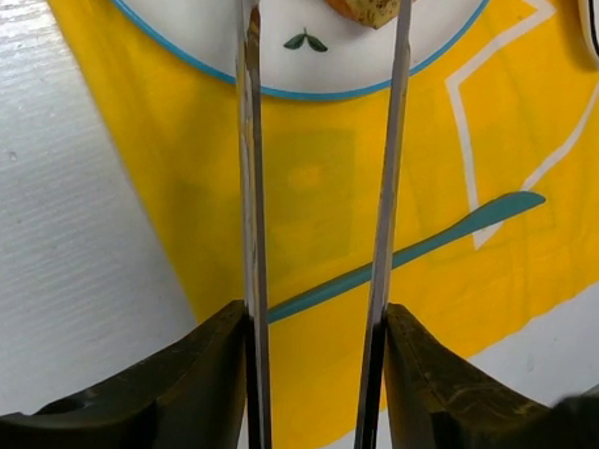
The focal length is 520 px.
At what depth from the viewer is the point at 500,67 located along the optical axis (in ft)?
0.87

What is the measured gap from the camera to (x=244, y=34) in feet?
0.69

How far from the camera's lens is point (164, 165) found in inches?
8.66

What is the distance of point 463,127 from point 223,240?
13.7 cm

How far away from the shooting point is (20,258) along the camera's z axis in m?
0.21

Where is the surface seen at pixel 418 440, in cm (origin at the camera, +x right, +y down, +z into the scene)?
(2.0, 3.7, 8.4)

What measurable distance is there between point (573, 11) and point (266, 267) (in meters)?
0.21

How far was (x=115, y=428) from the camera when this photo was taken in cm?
6.3

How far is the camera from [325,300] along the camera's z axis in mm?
266

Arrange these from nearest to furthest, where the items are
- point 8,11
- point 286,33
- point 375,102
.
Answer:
point 8,11
point 286,33
point 375,102

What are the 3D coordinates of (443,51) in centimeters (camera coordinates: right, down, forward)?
(6.5, -7.8, 23.2)

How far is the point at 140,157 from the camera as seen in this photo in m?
0.22

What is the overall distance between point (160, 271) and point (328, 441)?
144mm

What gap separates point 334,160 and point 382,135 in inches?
1.07

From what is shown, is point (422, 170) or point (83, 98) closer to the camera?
point (83, 98)

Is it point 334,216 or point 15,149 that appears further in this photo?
point 334,216

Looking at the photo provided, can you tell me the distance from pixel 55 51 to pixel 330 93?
107mm

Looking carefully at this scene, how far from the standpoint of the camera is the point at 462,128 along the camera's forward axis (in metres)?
0.27

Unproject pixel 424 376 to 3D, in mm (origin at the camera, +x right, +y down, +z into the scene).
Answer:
(22, 27, 88)

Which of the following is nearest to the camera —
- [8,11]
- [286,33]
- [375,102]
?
[8,11]

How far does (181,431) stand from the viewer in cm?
8.6

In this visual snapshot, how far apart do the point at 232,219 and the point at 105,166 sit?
5.7 centimetres
